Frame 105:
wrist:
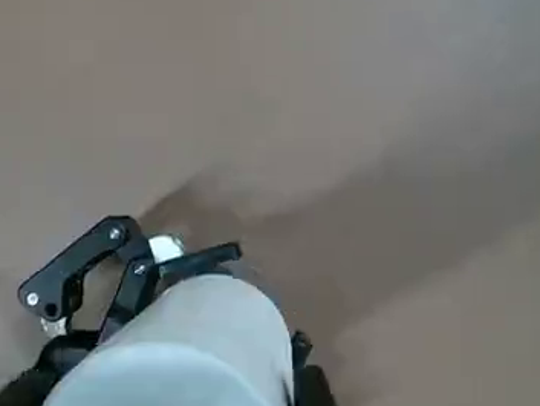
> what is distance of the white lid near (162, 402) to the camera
116mm.
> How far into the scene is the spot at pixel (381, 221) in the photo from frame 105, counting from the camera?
297mm.
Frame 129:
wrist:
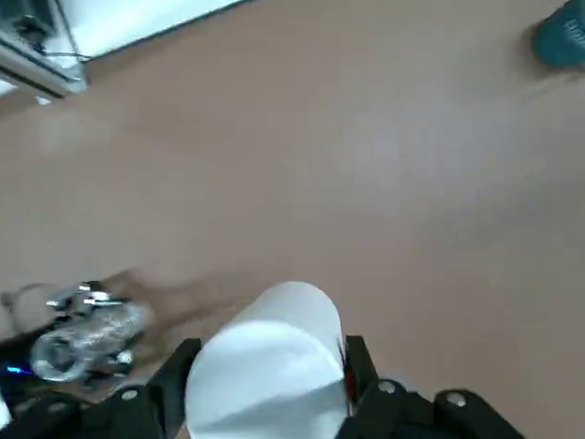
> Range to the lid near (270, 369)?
116mm.
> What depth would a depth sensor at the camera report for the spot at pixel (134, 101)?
536mm.
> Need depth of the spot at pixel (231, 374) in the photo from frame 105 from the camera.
117mm.
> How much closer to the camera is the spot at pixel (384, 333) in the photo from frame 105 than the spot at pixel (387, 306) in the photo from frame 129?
228mm.
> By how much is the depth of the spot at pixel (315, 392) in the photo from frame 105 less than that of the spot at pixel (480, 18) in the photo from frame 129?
383mm.
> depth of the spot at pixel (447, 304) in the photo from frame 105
298mm.
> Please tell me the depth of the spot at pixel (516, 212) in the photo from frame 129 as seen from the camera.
519mm.
